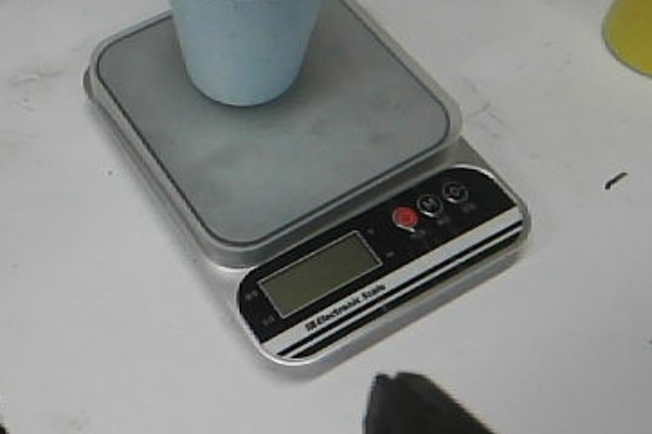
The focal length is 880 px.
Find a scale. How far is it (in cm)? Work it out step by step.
Location: (337, 209)
Edges: (183, 232), (426, 74)
Size in pixels = sqrt((426 - 183)^2 + (232 - 74)^2) = 290 px
Real size: about 14.5 cm
Depth = focal length * real size / size in pixels = 880 * 14.5 / 290 = 44.0 cm
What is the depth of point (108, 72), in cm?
44.0
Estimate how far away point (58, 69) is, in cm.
49.2
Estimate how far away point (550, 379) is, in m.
0.39
